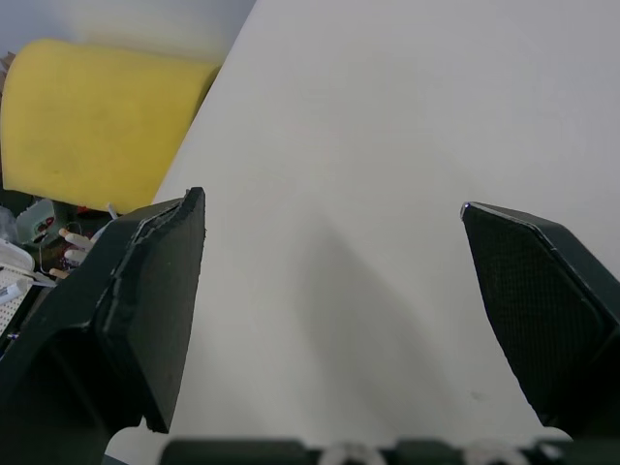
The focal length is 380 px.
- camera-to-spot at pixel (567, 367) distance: 0.063 m
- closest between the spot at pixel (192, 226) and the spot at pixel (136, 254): the spot at pixel (136, 254)
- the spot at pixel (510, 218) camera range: 0.079 m
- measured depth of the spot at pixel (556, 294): 0.065 m
